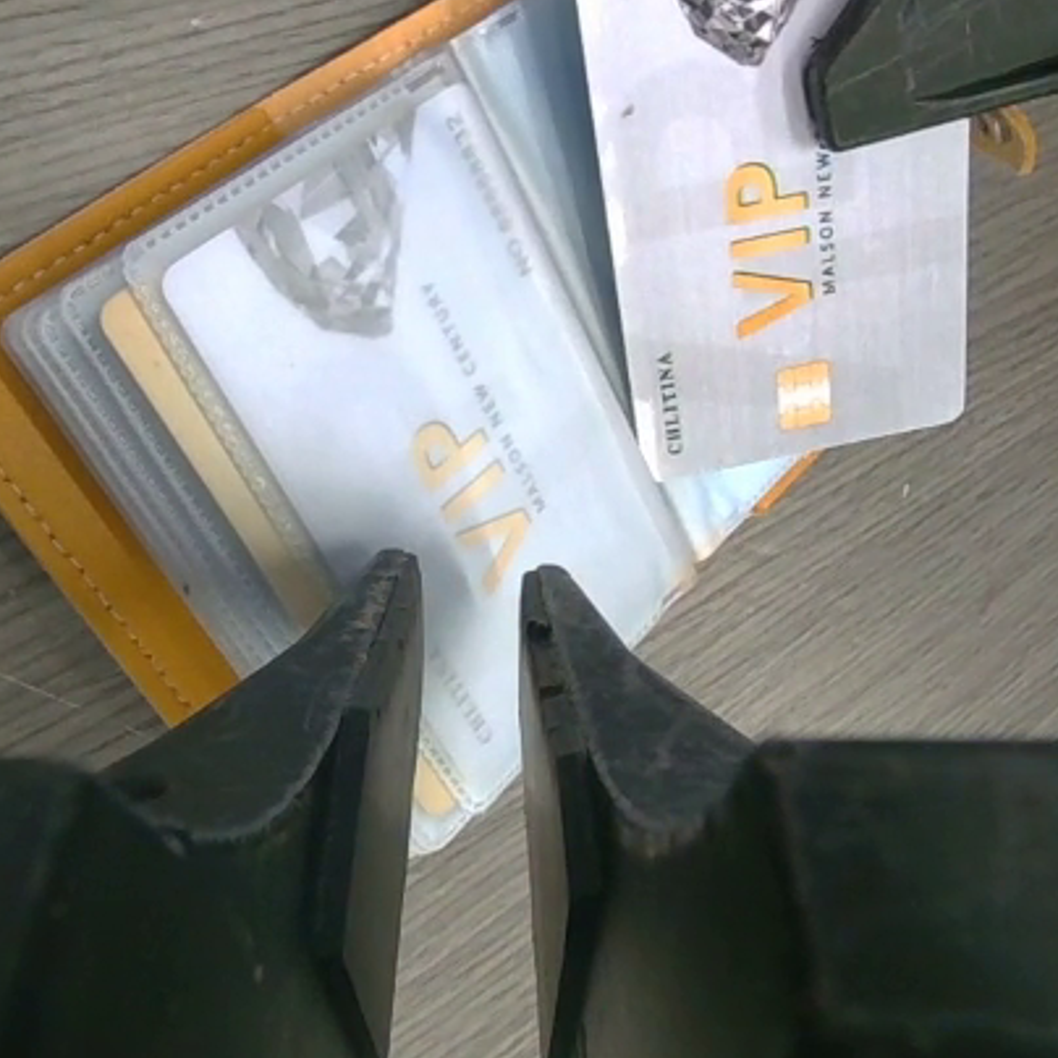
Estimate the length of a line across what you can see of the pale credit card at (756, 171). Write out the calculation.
True size ≈ 5.4 cm
Endpoints: (605, 192), (968, 142)
Size in the image = √((968 - 605)² + (192 - 142)²) = 366 px
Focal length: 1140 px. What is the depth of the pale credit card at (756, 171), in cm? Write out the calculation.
Distance = focal length × true size / size in the image = 1140 × 5.4 / 366 = 16.8 cm
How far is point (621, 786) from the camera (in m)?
0.07
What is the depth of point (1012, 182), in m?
0.24
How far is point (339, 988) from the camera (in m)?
0.07
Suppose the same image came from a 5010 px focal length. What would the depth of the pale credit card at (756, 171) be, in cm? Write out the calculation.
Distance = focal length × true size / size in the image = 5010 × 5.4 / 366 = 73.9 cm
